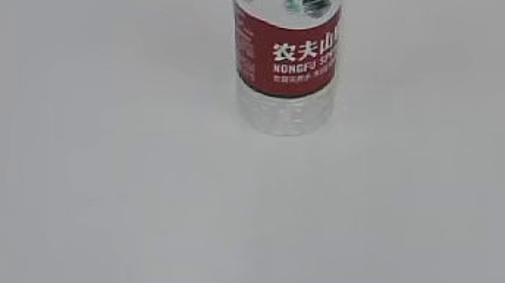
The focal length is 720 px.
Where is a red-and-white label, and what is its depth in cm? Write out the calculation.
Position in the image: (288, 3)
Opposite edges: (237, 21), (338, 21)
Size in the image = 338 − 237 = 101 px
Real size ≈ 5.7 cm
Distance = focal length × real size ÷ size in the image = 720 × 5.7 ÷ 101 = 40.6 cm
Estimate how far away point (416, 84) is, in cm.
49.6
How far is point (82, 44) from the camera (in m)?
0.506
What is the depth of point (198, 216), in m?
0.419
